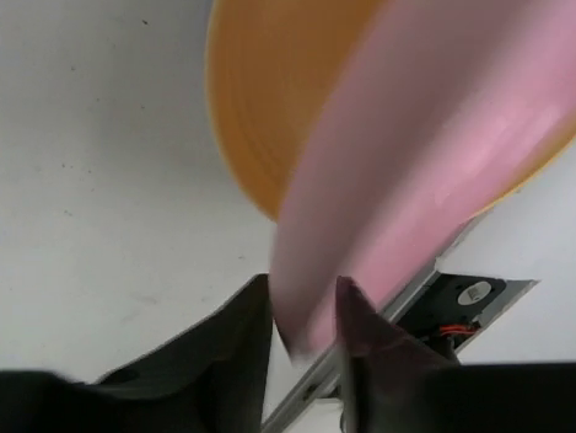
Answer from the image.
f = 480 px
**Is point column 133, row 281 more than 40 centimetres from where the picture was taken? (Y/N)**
N.

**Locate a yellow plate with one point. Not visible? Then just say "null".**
column 274, row 68

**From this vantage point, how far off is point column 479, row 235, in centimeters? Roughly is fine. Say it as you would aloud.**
Thirty-four centimetres.

